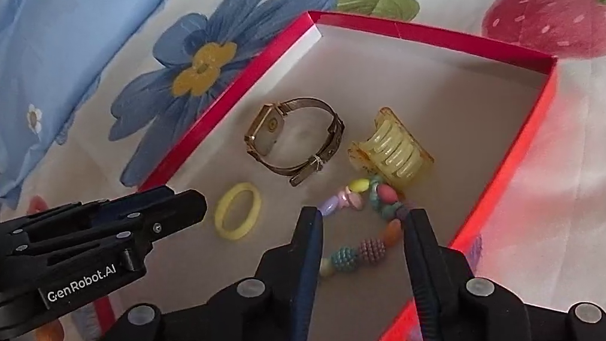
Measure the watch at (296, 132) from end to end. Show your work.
Real span ~ 5.9 cm
Endpoints: (269, 170), (320, 100)
Span in the image = sqrt((320 - 269)**2 + (170 - 100)**2) = 87 px
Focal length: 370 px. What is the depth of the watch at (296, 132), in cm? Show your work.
Depth = focal length * real span / span in the image = 370 * 5.9 / 87 = 25.1 cm
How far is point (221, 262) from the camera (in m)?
0.21
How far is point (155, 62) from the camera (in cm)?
40.7
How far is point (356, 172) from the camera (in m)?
0.21
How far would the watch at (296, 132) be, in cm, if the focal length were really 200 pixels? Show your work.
Depth = focal length * real span / span in the image = 200 * 5.9 / 87 = 13.6 cm
